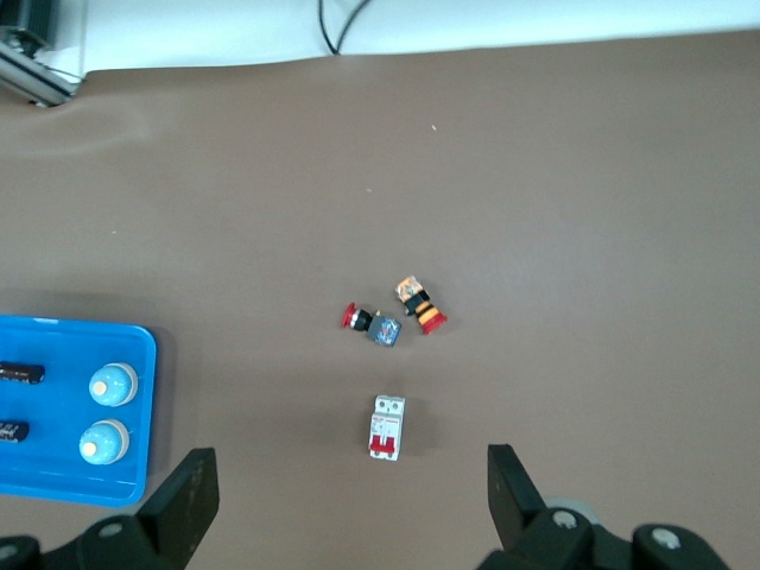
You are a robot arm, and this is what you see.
Operator: To get to the tray @ x=45, y=468, must the white circuit breaker move right or left in the picture?
[a] right
[b] left
Robot: b
Operator: Is the white circuit breaker too wide for a parallel gripper with a 15 millimeters stroke?
[a] Yes
[b] No
Robot: a
